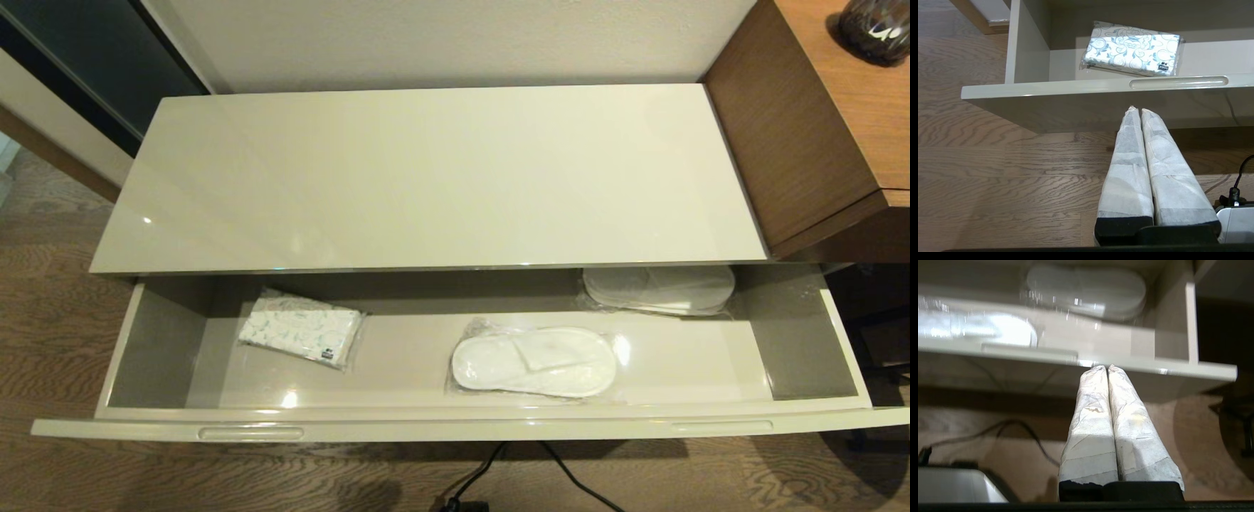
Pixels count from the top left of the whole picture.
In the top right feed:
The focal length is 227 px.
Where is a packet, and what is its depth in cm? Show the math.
Location: (1133, 49)
Edges: (1088, 43), (1177, 59)
Apparent size = √((1177 − 1088)² + (59 − 43)²) = 90 px
Real size ≈ 19.8 cm
Depth = focal length × real size / apparent size = 227 × 19.8 / 90 = 49.9 cm
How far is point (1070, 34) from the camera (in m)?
0.55
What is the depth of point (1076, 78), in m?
0.52
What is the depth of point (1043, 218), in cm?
83.6
